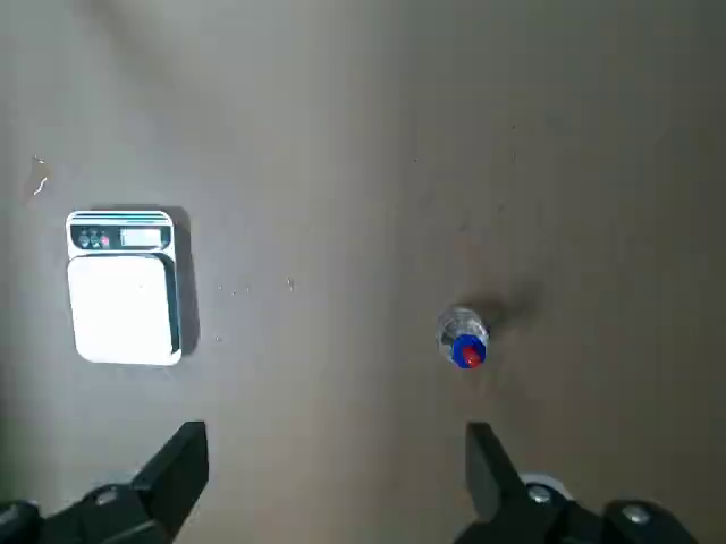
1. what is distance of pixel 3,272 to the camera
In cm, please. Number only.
61
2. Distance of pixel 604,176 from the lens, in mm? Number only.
516
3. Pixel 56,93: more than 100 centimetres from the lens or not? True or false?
False
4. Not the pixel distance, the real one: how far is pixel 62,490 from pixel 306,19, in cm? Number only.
75
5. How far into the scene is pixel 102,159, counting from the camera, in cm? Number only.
57
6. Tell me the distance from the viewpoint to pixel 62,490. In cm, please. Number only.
66
